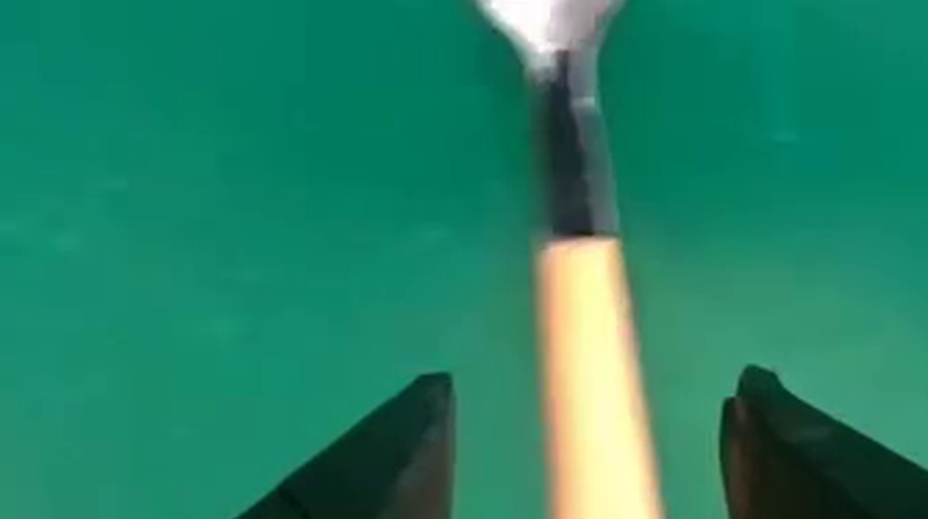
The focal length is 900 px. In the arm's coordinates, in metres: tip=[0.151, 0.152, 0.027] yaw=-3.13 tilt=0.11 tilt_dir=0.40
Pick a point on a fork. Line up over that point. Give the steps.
Fork: pixel (570, 248)
Going straight down, the gripper lands at: (614, 296)
Gap right in the picture: about -0.007 m
Gap up in the picture: about 0.007 m
Picture right, in the arm's axes = (cos(yaw), sin(yaw)) = (cos(-3.13), sin(-3.13)) = (-1.000, -0.012)
Picture up, in the arm's axes = (-sin(yaw), cos(yaw)) = (0.012, -1.000)
Move = gap right * picture right + gap up * picture up = -0.007 * (-1.000, -0.012) + 0.007 * (0.012, -1.000) = (0.007, -0.007) m
Target = tip + move = (0.151, 0.152) + (0.007, -0.007) = (0.158, 0.145) m
Length of the move = sqrt(0.007^2 + (-0.007)^2) = 0.010 m
Lined up before the move (within 0.02 m)? 0.010 < 0.02, so yes
